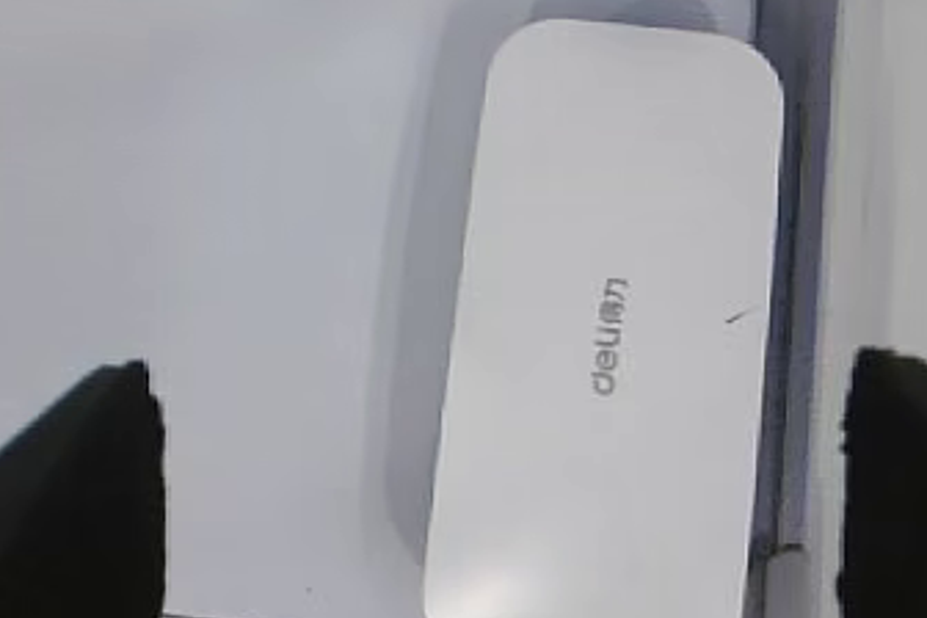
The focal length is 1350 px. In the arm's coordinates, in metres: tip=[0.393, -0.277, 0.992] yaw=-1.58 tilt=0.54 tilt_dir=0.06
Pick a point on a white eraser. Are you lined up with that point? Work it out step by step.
White eraser: pixel (605, 351)
Where the gripper would land: (515, 376)
Error right in the picture ≈ 0.017 m
Error up in the picture ≈ 0.005 m
Picture right, in the arm's axes = (cos(yaw), sin(yaw)) = (cos(-1.58), sin(-1.58)) = (-0.009, -1.000)
Picture up, in the arm's axes = (-sin(yaw), cos(yaw)) = (1.000, -0.009)
Move = error right · picture right + error up · picture up = 0.017 · (-0.009, -1.000) + 0.005 · (1.000, -0.009) = (0.005, -0.017) m
New position = tip + move = (0.393, -0.277) + (0.005, -0.017) = (0.398, -0.294) m
Length of the move = √(0.005² + (-0.017)²) = 0.018 m
Lined up (within 0.02 m)? 0.018 < 0.02, so yes
